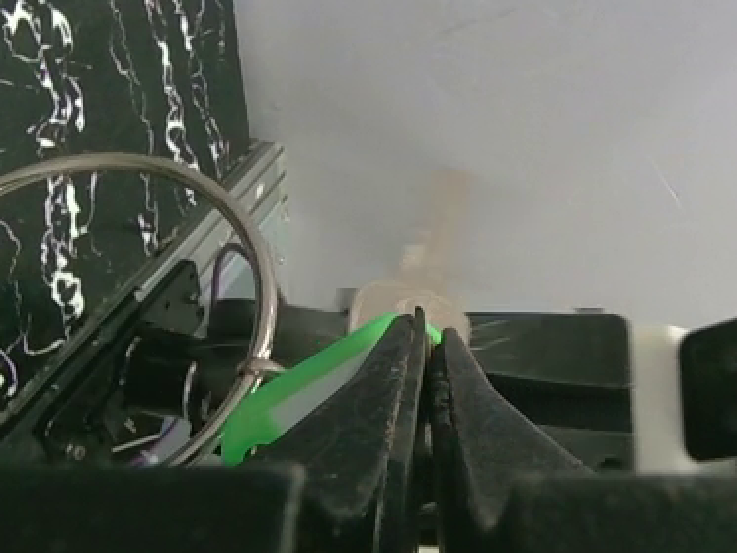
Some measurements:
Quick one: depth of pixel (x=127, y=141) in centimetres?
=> 55.9 centimeters
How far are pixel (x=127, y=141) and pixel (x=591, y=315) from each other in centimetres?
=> 42.2 centimeters
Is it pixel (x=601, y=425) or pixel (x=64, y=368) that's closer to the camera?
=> pixel (x=601, y=425)
